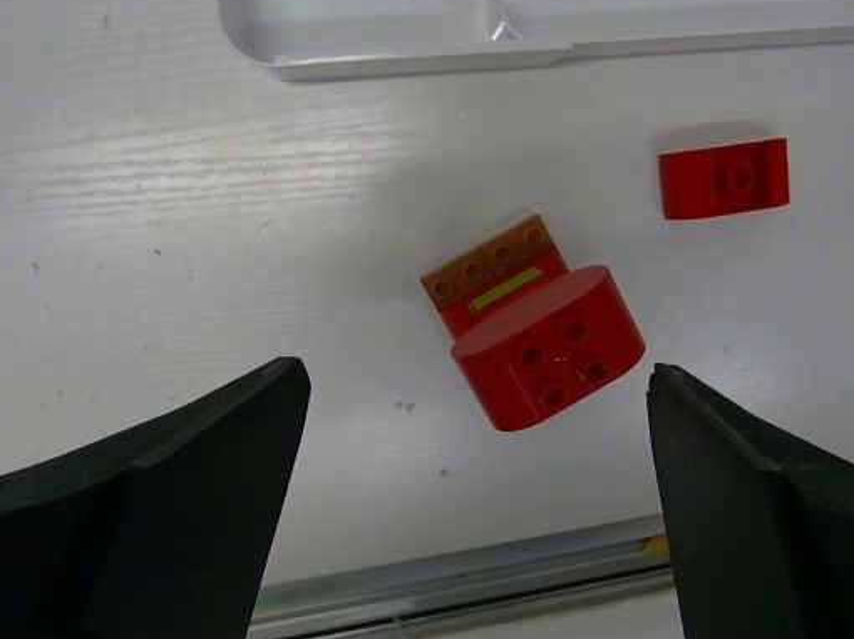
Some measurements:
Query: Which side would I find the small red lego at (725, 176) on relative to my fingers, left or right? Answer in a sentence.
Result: To grasp the small red lego at (725, 176), the jaws have to slide right.
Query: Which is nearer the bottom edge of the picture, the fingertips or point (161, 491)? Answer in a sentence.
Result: Point (161, 491) is nearer the bottom of the picture than the fingertips.
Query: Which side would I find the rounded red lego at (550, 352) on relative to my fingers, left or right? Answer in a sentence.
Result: To grasp the rounded red lego at (550, 352), the jaws have to slide right.
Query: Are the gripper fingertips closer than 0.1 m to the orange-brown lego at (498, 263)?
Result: no
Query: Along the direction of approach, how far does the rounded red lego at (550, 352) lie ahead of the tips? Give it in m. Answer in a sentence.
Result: The axial distance from the jaws to the rounded red lego at (550, 352) is 0.042 m.
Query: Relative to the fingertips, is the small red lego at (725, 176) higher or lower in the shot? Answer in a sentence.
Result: In the shot, the small red lego at (725, 176) appears higher than the fingertips.
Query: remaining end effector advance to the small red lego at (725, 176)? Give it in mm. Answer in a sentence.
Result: Only counting the approach direction, the small red lego at (725, 176) is forward of the fingertip plane by 157 mm.
